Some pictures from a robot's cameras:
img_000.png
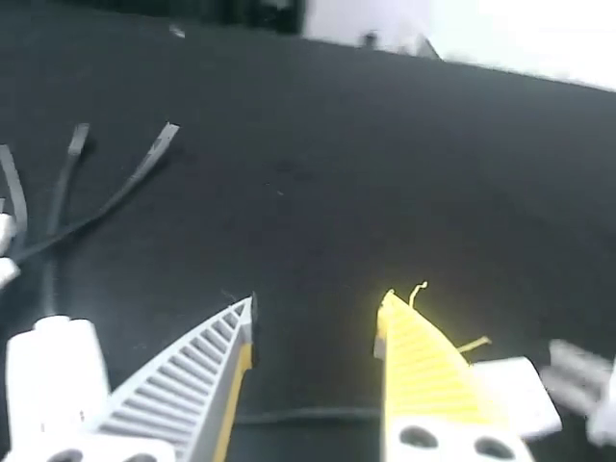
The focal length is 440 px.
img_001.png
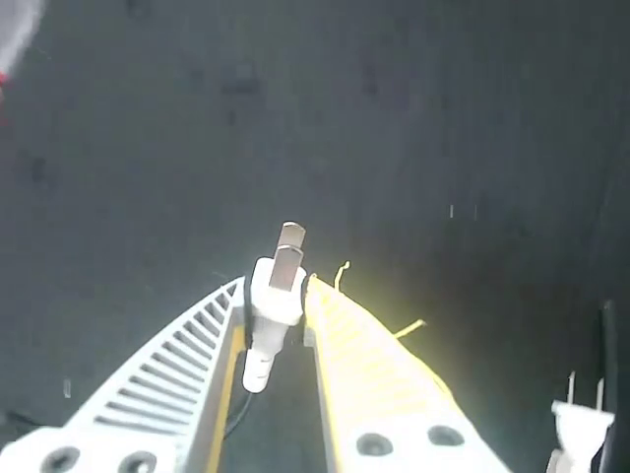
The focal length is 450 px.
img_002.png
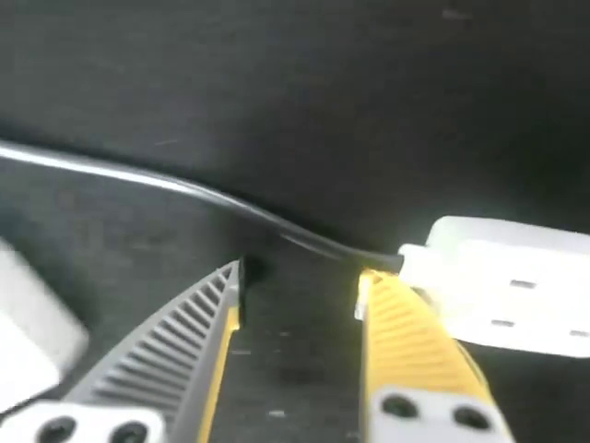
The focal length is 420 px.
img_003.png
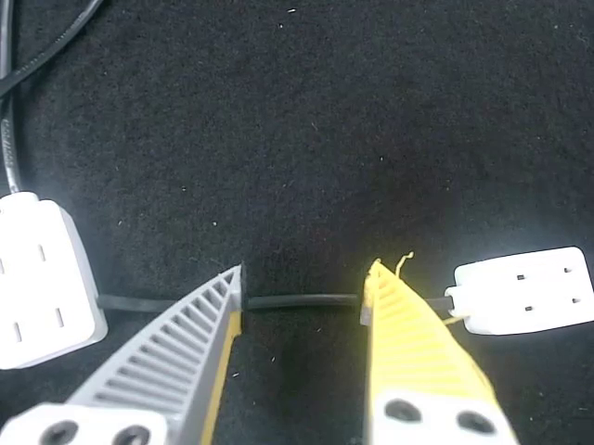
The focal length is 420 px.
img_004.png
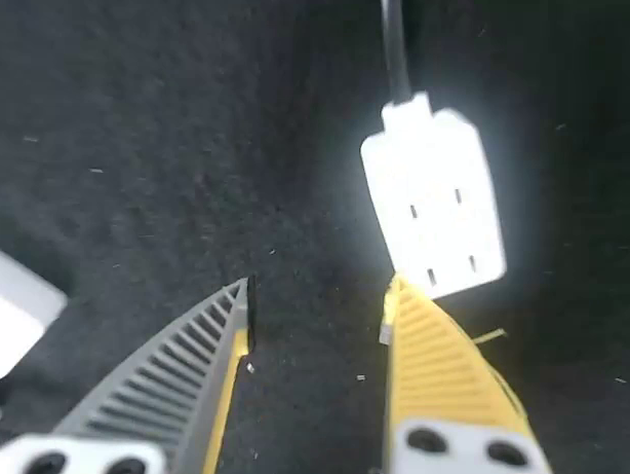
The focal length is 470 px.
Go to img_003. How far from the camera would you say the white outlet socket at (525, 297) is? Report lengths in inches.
6.4 in.
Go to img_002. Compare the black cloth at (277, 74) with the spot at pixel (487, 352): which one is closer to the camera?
The black cloth at (277, 74).
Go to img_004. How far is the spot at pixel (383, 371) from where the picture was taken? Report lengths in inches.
7.1 in.
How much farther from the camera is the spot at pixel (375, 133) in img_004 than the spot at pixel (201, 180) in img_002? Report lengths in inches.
1.0 in.
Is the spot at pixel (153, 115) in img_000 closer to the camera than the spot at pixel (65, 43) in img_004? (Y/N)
N.
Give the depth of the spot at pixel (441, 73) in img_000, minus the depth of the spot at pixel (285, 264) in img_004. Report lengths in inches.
10.9 in.
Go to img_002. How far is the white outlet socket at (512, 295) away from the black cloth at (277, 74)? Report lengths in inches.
3.4 in.
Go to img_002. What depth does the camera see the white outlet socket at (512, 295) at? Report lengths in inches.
4.6 in.
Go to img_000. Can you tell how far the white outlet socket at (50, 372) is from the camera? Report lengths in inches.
6.6 in.
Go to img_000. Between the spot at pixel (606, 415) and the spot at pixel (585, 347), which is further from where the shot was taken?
The spot at pixel (585, 347).
